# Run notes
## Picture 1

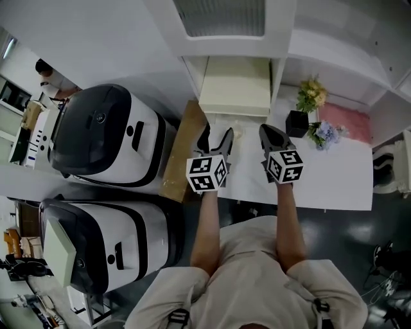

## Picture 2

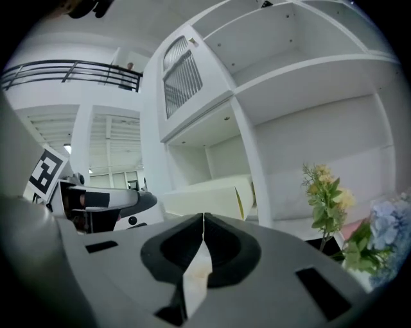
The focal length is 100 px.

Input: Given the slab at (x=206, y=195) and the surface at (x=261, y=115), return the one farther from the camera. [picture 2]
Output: surface at (x=261, y=115)
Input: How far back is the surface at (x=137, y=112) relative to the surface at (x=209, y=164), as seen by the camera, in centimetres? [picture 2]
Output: 80.4
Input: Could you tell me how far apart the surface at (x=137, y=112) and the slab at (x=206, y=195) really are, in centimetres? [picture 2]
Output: 185.2
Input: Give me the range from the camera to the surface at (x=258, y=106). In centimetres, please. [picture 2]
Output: 22.5
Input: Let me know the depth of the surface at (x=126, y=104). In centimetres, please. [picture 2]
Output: 113.1
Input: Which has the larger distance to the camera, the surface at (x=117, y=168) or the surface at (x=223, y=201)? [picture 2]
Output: surface at (x=117, y=168)
